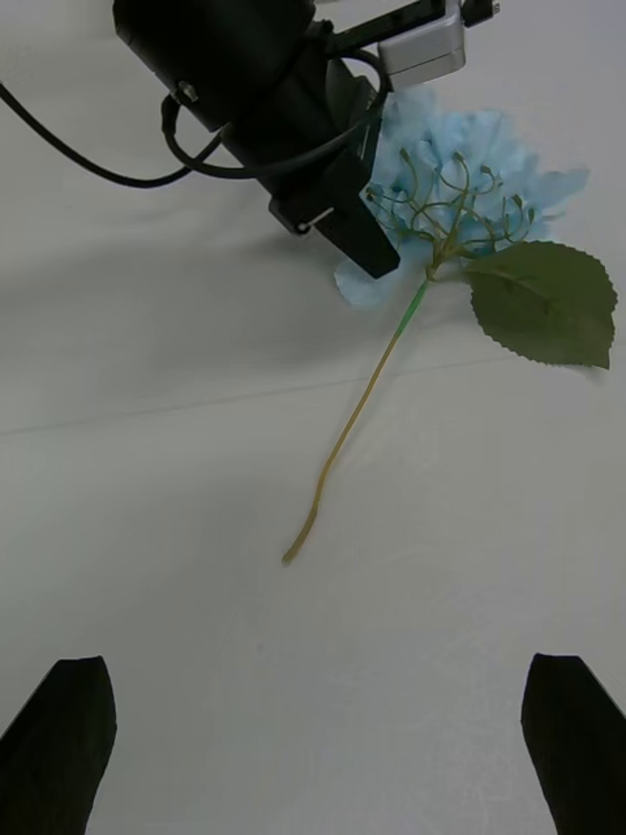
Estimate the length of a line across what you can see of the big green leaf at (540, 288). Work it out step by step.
Physical size ≈ 7.6 cm
Edges: (535, 359), (544, 243)
Apparent size = √((544 − 535)² + (359 − 243)²) = 116 px
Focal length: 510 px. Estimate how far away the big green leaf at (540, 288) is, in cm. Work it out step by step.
Depth = focal length × physical size / apparent size = 510 × 7.6 / 116 = 33.4 cm
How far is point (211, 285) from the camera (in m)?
0.396
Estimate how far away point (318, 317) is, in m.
0.376
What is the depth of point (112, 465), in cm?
34.7
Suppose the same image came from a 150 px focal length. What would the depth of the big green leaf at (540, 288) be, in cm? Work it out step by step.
Depth = focal length × physical size / apparent size = 150 × 7.6 / 116 = 9.8 cm
